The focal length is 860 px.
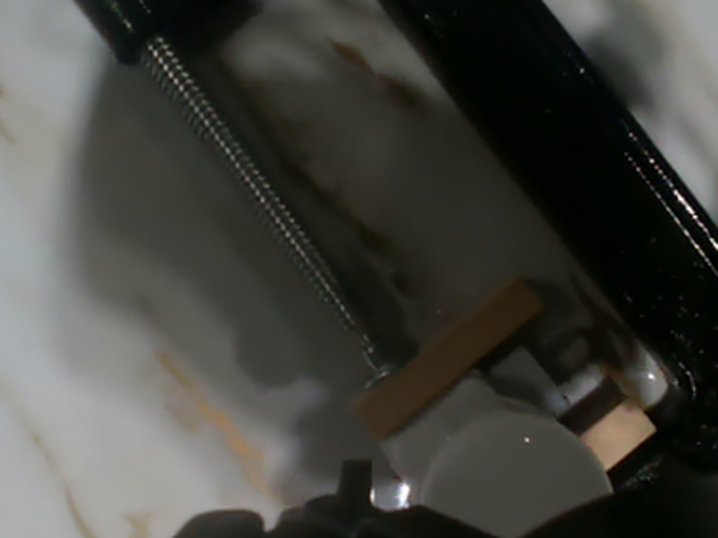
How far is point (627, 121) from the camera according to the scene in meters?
0.309

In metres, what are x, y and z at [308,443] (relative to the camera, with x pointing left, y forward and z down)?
(0.019, 0.318, 0.064)

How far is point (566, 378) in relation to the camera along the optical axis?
32.0 cm

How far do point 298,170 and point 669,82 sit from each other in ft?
0.473

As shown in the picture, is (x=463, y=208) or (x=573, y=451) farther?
(x=463, y=208)

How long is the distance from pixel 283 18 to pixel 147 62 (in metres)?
0.054

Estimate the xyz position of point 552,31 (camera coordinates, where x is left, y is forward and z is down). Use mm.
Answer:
(-70, 312, -86)

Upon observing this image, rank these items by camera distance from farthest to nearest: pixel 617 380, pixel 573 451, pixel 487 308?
pixel 617 380
pixel 487 308
pixel 573 451

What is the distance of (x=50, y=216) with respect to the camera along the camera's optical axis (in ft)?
1.055

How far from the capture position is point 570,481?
0.683 feet

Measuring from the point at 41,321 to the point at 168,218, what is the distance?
0.060 meters

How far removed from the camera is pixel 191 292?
0.321 metres

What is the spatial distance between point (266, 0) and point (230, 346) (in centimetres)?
13.1

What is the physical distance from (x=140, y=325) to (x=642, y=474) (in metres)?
0.189

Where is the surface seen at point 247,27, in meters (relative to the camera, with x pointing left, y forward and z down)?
(0.042, 0.327, -0.091)

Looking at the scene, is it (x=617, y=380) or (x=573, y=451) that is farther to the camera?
(x=617, y=380)

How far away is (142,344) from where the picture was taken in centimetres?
32.0

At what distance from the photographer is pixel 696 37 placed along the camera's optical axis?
1.075 feet

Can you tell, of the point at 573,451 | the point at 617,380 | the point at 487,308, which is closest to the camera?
the point at 573,451

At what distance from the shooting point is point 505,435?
209mm

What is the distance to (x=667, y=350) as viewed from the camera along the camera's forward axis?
31.1 centimetres

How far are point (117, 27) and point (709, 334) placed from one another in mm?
236
